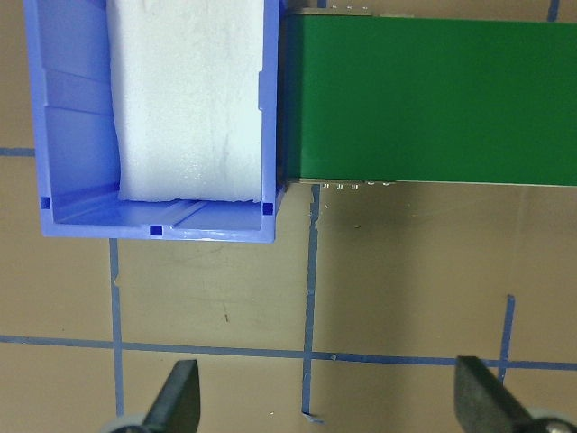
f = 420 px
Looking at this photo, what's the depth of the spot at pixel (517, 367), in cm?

51.6

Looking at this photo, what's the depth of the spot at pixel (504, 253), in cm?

49.0

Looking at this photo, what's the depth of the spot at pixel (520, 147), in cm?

39.3

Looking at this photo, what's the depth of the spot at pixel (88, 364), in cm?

53.8

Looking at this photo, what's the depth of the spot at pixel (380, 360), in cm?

52.1

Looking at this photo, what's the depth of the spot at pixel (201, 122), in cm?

44.1

